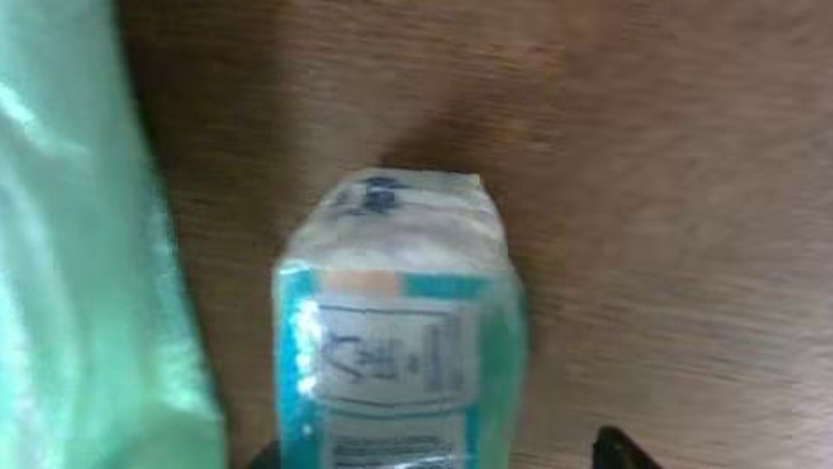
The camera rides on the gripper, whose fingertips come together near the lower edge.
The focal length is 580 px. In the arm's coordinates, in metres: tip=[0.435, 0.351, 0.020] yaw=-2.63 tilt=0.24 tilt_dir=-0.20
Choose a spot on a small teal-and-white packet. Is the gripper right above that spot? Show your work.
Small teal-and-white packet: pixel (398, 356)
Where the gripper would land: (444, 458)
Offset right in the picture ≈ -0.001 m
Offset up in the picture ≈ 0.029 m
Picture right, in the arm's axes = (cos(yaw), sin(yaw)) = (cos(-2.63), sin(-2.63)) = (-0.872, -0.490)
Picture up, in the arm's axes = (-sin(yaw), cos(yaw)) = (0.490, -0.872)
Move = offset right × picture right + offset up × picture up = -0.001 × (-0.872, -0.490) + 0.029 × (0.490, -0.872) = (0.015, -0.025) m
Target = tip + move = (0.435, 0.351) + (0.015, -0.025) = (0.450, 0.326) m
Distance to move = √(0.015² + (-0.025)²) = 0.029 m
Lined up (within 0.02 m)? 0.029 ≥ 0.02, so no
